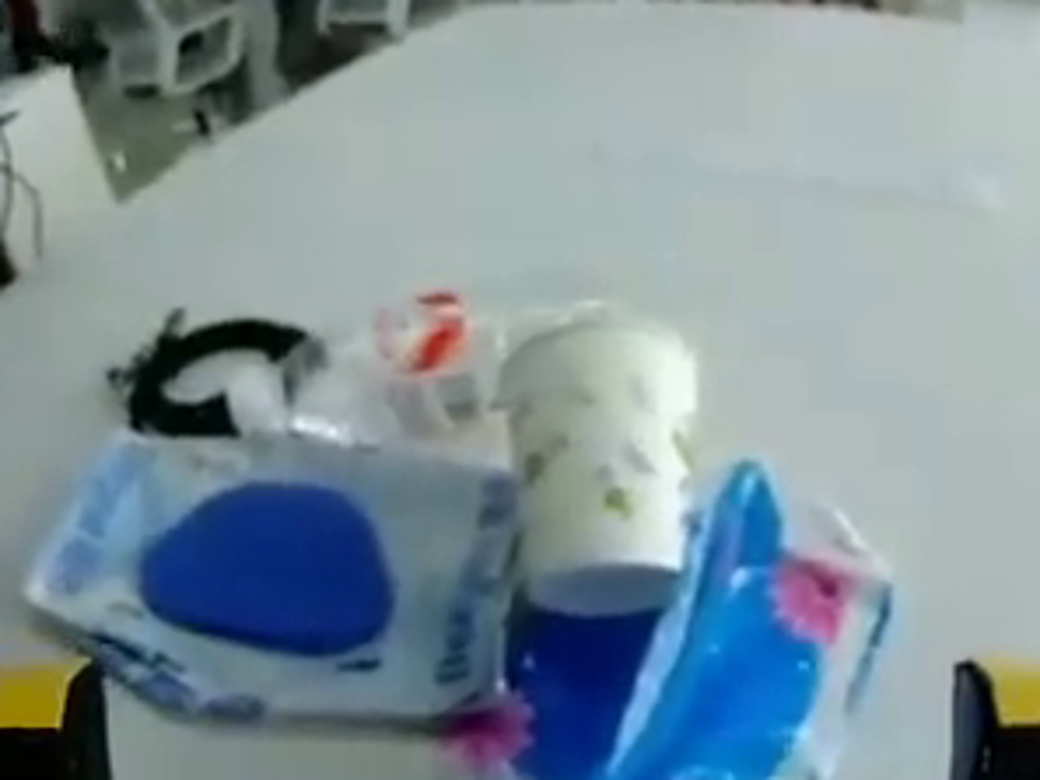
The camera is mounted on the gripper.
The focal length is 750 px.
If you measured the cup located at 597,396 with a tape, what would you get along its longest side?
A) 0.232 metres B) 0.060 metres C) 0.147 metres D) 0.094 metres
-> D)
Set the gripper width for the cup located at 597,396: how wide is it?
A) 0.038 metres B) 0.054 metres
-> B)
